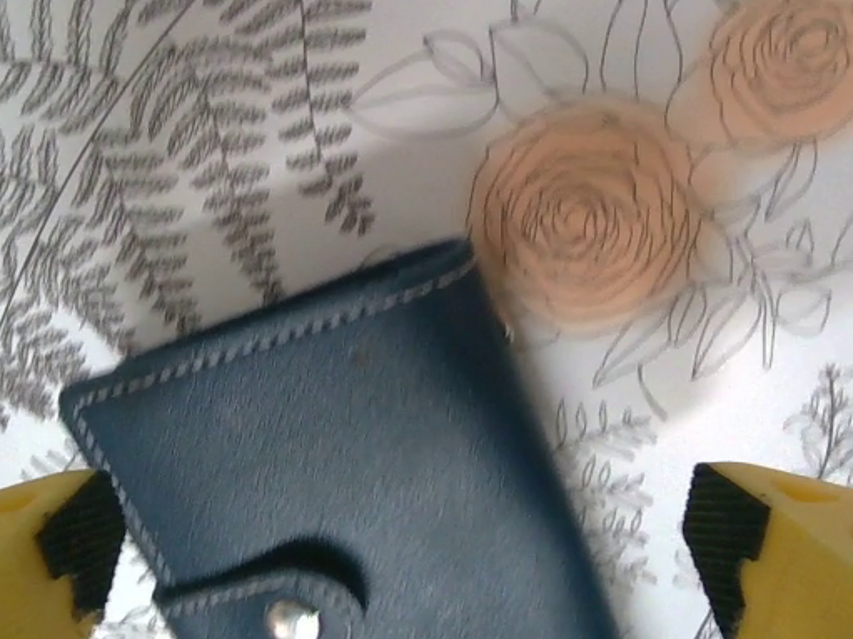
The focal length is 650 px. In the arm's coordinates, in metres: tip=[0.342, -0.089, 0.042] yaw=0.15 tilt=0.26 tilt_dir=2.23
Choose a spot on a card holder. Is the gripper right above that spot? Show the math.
Card holder: at (343, 449)
Spot straight below the gripper: (415, 444)
Error right in the image ~ -0.012 m
Error up in the image ~ -0.001 m
Image right, in the arm's axes = (cos(yaw), sin(yaw)) = (cos(0.15), sin(0.15)) = (0.989, 0.149)
Image up, in the arm's axes = (-sin(yaw), cos(yaw)) = (-0.149, 0.989)
Move = error right * image right + error up * image up = -0.012 * (0.989, 0.149) + (-0.001) * (-0.149, 0.989) = (-0.012, -0.003) m
New position = tip + move = (0.342, -0.089) + (-0.012, -0.003) = (0.330, -0.092) m
Distance to move = sqrt((-0.012)**2 + (-0.003)**2) = 0.012 m
Lined up (within 0.02 m)? 0.012 < 0.02, so yes
